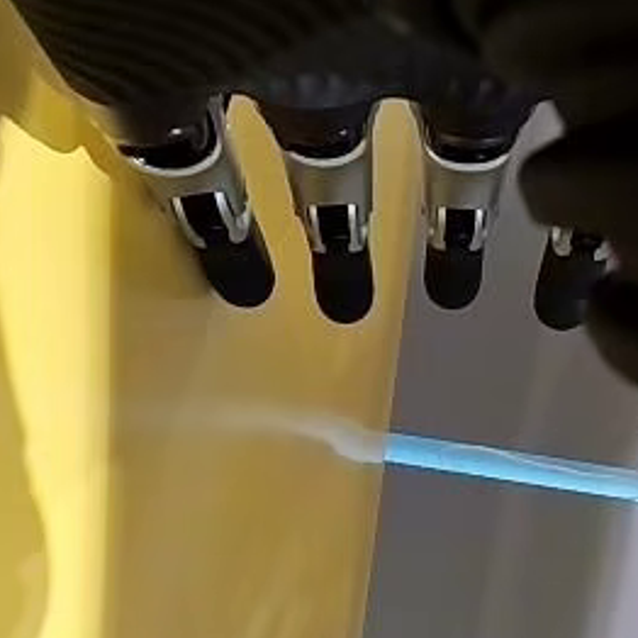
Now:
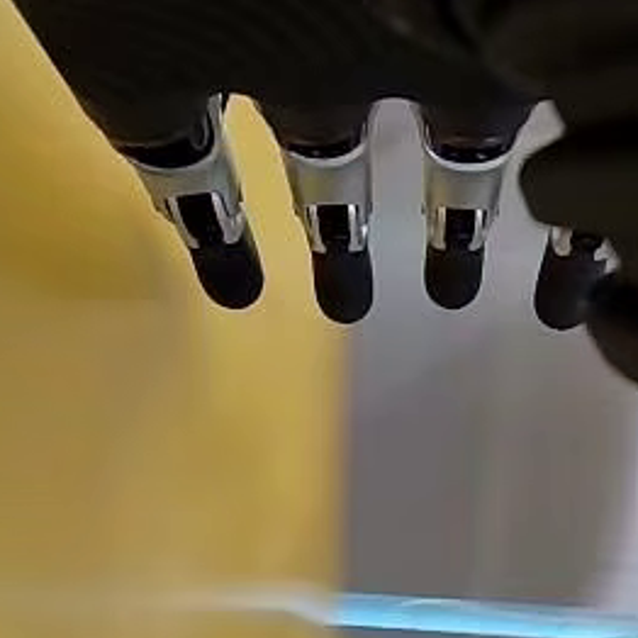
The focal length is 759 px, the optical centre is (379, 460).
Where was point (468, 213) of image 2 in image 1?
on the gripper
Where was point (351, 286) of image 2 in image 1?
on the gripper
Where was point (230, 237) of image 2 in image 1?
on the gripper
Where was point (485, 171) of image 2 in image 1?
on the gripper
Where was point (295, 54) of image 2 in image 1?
on the gripper
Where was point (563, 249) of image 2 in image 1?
on the gripper
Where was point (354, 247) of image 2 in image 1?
on the gripper
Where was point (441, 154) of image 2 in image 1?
on the gripper
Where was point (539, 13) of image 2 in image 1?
on the gripper
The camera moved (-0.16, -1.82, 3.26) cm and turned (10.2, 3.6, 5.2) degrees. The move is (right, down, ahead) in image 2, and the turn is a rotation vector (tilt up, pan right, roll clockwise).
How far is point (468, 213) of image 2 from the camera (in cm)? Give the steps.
In image 1: it moves with the camera, so can't triangulate
Estimated depth ≈ 16.3 cm
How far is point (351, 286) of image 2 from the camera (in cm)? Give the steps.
In image 1: it moves with the camera, so can't triangulate
Estimated depth ≈ 18.2 cm
